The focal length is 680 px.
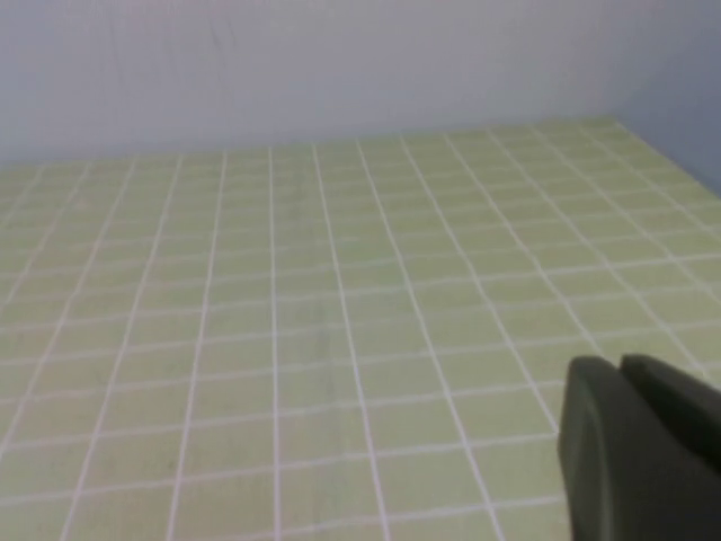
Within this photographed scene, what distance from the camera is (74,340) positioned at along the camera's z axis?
0.48 m

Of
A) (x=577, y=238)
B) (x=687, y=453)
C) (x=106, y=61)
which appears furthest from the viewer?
(x=106, y=61)

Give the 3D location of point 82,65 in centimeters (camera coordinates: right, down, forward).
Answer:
(-28.1, -22.4, 70.4)

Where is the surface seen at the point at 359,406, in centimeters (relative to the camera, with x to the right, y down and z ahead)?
(0.1, 7.2, 40.5)

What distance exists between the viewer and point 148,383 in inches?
17.12

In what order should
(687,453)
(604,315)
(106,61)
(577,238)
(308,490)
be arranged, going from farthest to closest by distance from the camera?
1. (106,61)
2. (577,238)
3. (604,315)
4. (308,490)
5. (687,453)

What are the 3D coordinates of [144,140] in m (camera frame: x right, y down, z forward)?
(-0.235, -0.159, 0.756)

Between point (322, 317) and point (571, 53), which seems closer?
point (322, 317)

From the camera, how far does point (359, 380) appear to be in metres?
0.43

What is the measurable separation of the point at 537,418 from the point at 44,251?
1.465ft

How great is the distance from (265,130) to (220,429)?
45.1 cm

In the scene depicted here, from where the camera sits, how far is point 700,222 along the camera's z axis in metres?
0.59

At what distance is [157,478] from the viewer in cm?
36.3

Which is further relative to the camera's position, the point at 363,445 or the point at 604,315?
the point at 604,315

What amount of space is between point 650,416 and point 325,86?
0.70 m

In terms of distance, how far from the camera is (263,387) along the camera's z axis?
42.6 centimetres

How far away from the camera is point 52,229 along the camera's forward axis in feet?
2.12

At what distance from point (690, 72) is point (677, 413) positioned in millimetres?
814

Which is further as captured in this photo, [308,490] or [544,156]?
[544,156]

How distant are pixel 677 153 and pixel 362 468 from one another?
67.1cm

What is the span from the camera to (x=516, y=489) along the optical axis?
34.5 centimetres

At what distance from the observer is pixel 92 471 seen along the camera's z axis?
0.37 m

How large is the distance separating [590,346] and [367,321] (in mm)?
149
